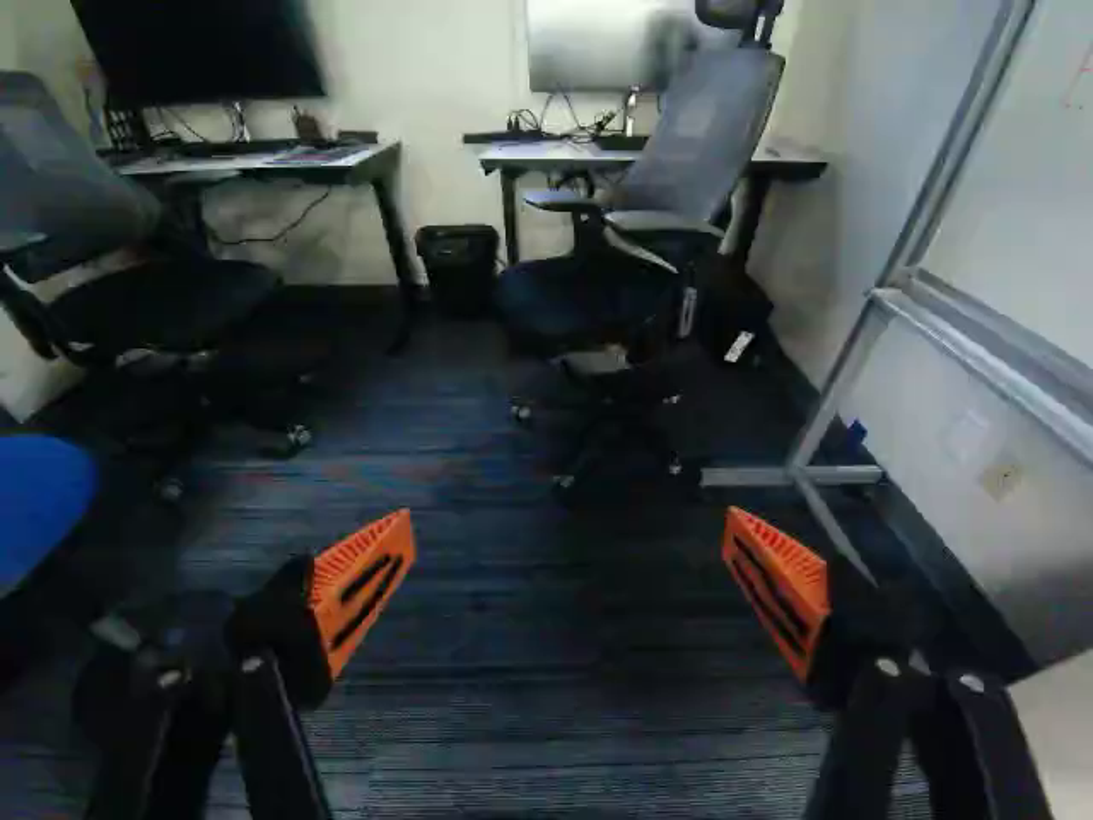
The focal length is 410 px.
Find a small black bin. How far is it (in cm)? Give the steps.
Pixel: (456, 255)
Opposite edges: (456, 226), (456, 316)
Size in pixels = 316 - 226 = 90 px
Real size: about 42.7 cm
Depth = focal length * real size / size in pixels = 410 * 42.7 / 90 = 194.5 cm
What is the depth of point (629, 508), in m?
1.213
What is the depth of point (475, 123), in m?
1.765
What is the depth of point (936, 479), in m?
1.049
